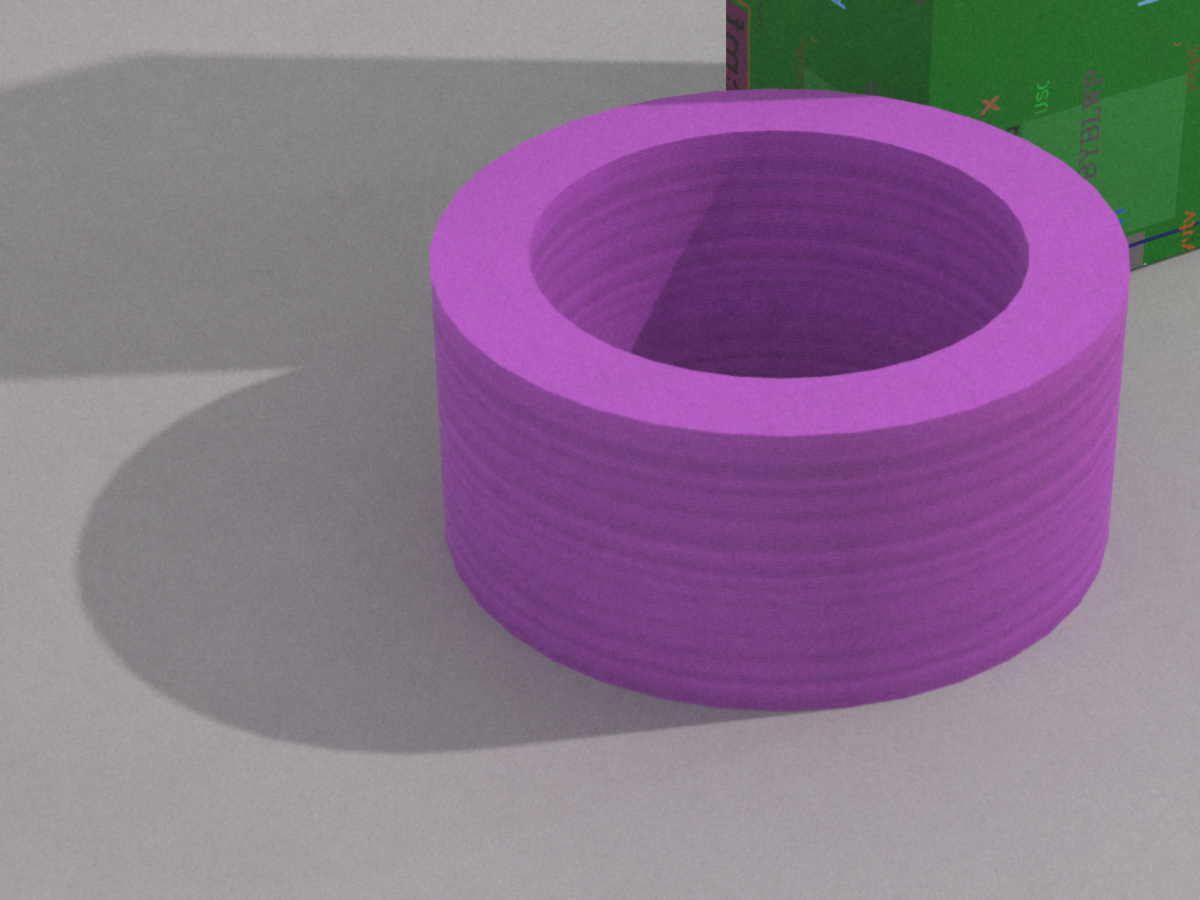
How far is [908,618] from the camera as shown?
0.455m

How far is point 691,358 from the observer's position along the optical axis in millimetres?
532

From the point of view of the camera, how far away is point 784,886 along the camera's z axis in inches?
16.90

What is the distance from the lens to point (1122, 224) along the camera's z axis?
0.559 metres

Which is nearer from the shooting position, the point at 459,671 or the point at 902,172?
the point at 459,671

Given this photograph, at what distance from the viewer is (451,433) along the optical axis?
47.7 cm

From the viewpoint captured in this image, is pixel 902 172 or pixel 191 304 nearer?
pixel 902 172

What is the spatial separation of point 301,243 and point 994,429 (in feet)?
0.587

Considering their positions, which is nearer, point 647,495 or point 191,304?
point 647,495

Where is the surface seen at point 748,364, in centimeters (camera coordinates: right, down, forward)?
(2.5, -1.4, 53.5)

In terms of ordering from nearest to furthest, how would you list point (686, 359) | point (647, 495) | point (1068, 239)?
point (647, 495) → point (1068, 239) → point (686, 359)

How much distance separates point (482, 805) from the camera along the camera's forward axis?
0.445 m

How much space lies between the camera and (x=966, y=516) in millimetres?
450

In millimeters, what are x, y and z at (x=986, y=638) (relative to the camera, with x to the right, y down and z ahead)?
(57, 28, 465)

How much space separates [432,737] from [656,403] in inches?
2.36

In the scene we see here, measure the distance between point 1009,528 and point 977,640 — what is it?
1.9 cm

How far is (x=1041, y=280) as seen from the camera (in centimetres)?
46.9

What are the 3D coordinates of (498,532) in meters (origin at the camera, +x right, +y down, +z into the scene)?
(-0.015, 0.012, 0.470)

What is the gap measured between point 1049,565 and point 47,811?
0.493 ft

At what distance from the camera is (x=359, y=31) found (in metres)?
0.655

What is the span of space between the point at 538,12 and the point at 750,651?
24.1 centimetres

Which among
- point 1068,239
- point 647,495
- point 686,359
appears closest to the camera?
point 647,495

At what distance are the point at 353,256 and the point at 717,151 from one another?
0.092 metres
